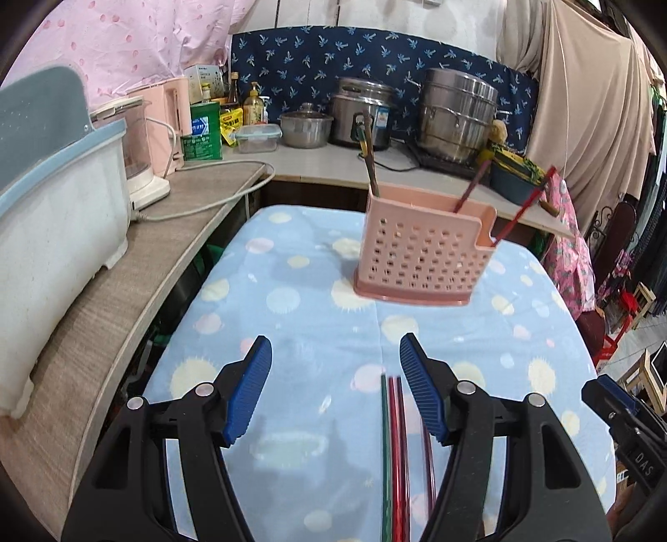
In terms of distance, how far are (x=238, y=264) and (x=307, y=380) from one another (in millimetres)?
217

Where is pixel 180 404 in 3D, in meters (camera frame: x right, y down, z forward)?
(-0.048, 0.042, 0.062)

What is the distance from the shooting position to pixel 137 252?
28.8cm

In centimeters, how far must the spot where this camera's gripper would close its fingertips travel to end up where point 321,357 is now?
16.2

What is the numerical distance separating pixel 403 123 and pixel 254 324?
110.6 centimetres

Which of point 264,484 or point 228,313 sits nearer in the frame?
point 264,484

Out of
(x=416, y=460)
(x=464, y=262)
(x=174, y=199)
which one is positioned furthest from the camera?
(x=174, y=199)

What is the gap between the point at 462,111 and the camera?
616 millimetres

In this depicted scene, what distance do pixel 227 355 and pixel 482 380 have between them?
1.013ft

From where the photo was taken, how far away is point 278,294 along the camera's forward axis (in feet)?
1.133

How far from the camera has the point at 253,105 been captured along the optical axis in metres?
0.814

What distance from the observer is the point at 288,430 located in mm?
211

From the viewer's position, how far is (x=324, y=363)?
27.3 centimetres

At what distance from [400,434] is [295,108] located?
1.236 metres

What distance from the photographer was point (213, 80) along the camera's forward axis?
0.769 m

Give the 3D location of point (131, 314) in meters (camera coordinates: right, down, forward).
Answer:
(-0.221, 0.048, 0.213)

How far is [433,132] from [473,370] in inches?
29.36

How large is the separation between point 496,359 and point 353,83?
0.866 meters

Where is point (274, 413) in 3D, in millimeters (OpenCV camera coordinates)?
(-60, 143, 223)

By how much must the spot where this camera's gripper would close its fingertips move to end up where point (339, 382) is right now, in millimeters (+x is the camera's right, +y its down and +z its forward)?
(5, 85, 126)

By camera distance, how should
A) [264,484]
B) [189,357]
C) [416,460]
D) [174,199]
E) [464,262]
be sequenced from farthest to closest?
[174,199] > [464,262] > [189,357] > [416,460] > [264,484]

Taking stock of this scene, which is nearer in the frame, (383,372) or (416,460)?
(416,460)

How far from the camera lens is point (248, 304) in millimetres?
326

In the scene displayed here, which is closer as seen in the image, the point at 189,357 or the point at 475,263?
the point at 189,357

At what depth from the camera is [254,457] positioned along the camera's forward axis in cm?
18.5

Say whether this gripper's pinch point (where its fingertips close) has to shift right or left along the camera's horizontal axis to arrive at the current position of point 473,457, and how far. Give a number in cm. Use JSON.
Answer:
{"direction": "right", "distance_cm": 3.4}

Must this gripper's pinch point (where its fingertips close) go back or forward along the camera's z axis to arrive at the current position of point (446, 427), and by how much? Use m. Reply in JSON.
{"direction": "back", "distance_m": 0.070}
